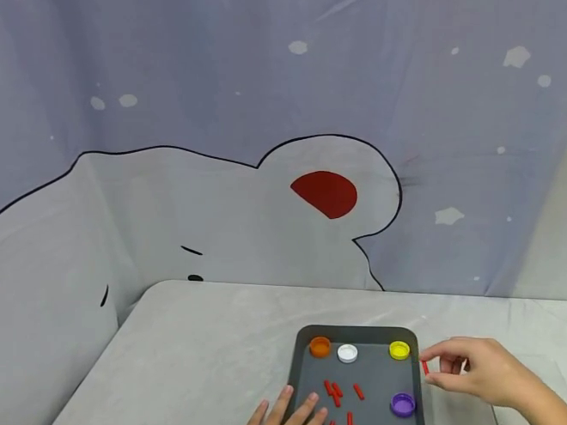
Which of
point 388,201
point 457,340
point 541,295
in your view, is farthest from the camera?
point 541,295

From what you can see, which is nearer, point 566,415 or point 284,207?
point 566,415

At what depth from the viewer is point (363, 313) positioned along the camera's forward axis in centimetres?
72.6

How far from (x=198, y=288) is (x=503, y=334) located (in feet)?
1.835

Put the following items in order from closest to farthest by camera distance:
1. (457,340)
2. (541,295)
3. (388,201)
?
1. (457,340)
2. (388,201)
3. (541,295)

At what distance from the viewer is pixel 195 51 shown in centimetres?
57.7

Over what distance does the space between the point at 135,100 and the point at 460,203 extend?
1.688 ft

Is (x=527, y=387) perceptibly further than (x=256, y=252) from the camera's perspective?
No

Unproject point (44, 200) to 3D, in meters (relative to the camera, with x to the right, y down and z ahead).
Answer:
(-0.337, -0.019, 0.632)

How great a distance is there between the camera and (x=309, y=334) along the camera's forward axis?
675 mm

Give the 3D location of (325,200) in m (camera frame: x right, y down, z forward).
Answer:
(0.069, -0.021, 0.683)

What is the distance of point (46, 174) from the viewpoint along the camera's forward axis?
62.6 cm

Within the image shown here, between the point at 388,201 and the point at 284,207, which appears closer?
the point at 388,201

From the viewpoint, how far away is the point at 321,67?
0.555m

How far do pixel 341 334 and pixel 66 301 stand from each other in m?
0.431

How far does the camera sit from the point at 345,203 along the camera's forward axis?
0.678 metres

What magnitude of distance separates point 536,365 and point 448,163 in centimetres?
33.3

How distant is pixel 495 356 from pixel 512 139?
332 millimetres

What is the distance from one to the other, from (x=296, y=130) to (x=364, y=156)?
0.356ft

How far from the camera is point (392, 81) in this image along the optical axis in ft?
1.794

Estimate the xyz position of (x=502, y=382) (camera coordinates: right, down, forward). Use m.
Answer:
(0.233, 0.201, 0.422)

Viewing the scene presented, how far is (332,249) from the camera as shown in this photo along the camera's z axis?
29.10 inches

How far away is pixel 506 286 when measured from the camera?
71.6 centimetres
